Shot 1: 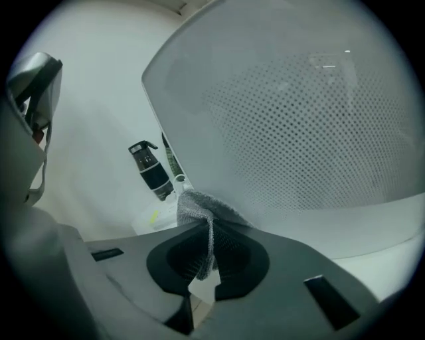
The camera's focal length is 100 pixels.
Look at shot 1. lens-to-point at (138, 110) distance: 18.0 inches
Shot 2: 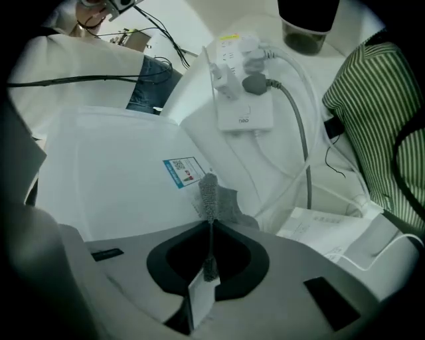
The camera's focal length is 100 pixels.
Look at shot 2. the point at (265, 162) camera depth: 7.2 inches
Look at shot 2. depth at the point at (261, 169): 7.5 inches
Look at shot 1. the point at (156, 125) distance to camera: 21.8 inches
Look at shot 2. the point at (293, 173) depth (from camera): 6.5 inches
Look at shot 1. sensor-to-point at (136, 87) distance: 16.9 inches
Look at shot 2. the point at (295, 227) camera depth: 6.9 inches
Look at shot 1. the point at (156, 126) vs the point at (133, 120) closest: The point at (133, 120)
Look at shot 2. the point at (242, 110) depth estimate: 6.0 inches
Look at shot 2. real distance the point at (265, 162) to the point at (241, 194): 3.3 inches
